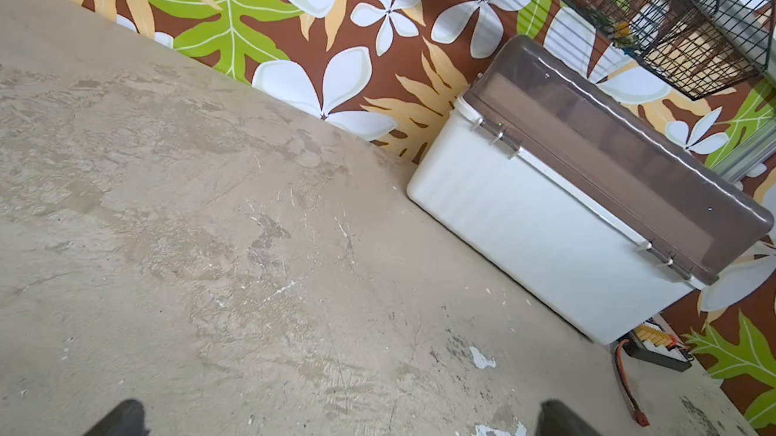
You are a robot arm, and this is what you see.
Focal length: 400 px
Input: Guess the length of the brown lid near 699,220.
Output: 31.9 cm
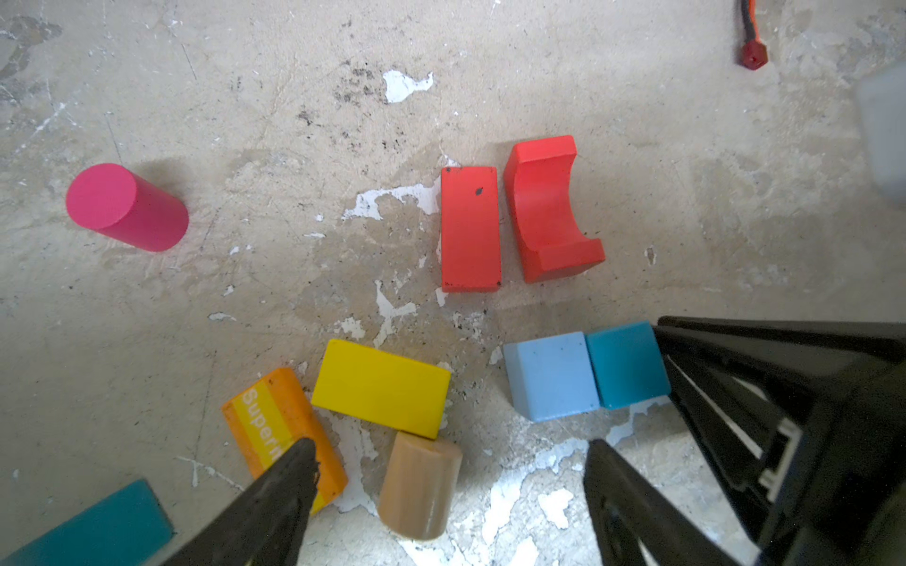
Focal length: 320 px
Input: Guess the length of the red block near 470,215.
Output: 6.0 cm
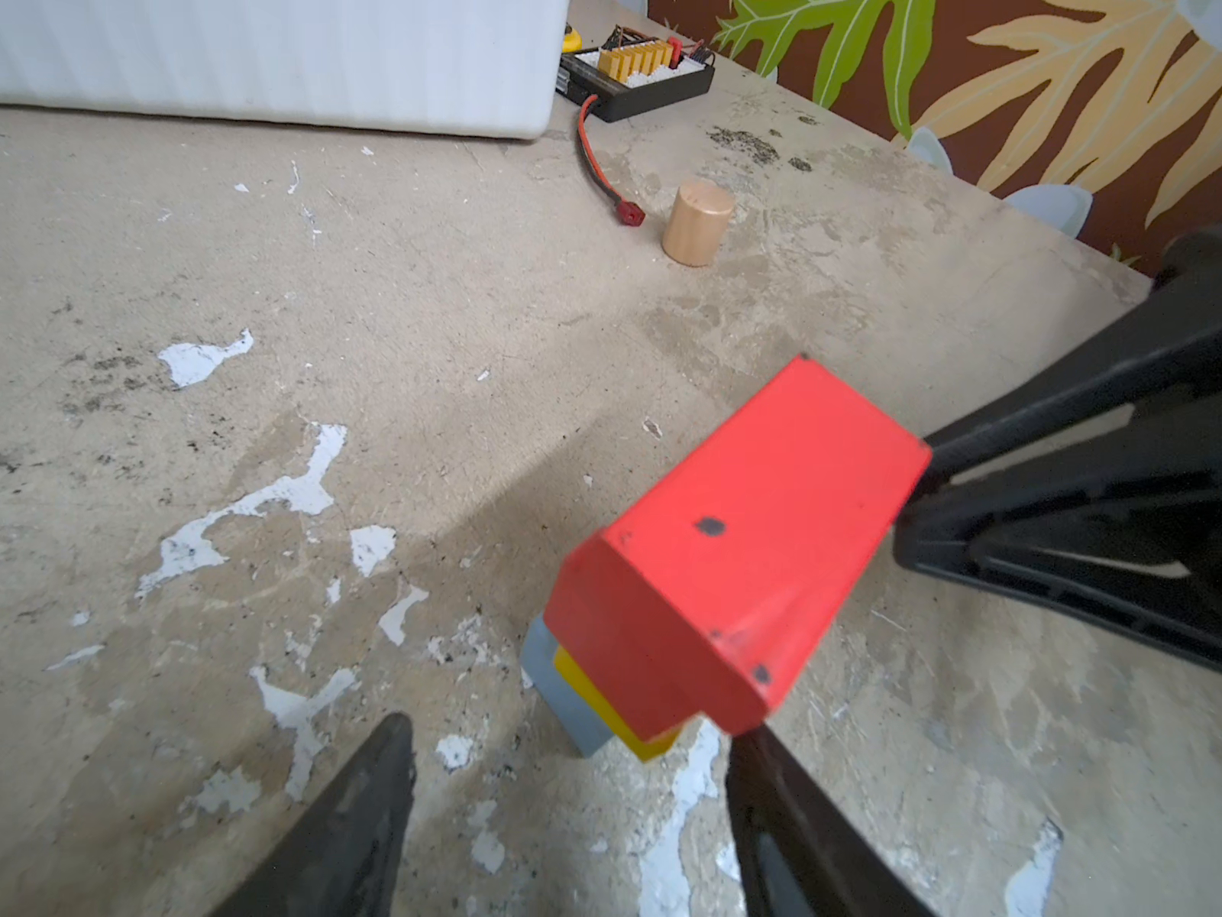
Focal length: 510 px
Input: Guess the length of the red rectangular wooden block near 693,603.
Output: 7.1 cm
